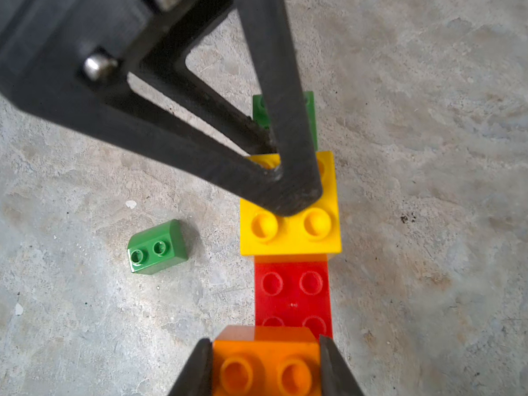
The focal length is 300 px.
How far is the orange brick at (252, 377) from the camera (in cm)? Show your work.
Real size: about 2.8 cm
Edge pixels: (213, 377), (319, 377)
Size in the image = 319 - 213 = 106 px
Distance from the camera = focal length * real size / size in the image = 300 * 2.8 / 106 = 7.9 cm
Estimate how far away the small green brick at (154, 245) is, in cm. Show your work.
Real size: about 2.8 cm
Edge pixels: (148, 229), (163, 268)
Size in the image = sqrt((163 - 148)^2 + (268 - 229)^2) = 42 px
Distance from the camera = focal length * real size / size in the image = 300 * 2.8 / 42 = 20.0 cm
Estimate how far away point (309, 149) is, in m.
0.081
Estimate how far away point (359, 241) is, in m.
0.225
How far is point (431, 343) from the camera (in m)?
0.202
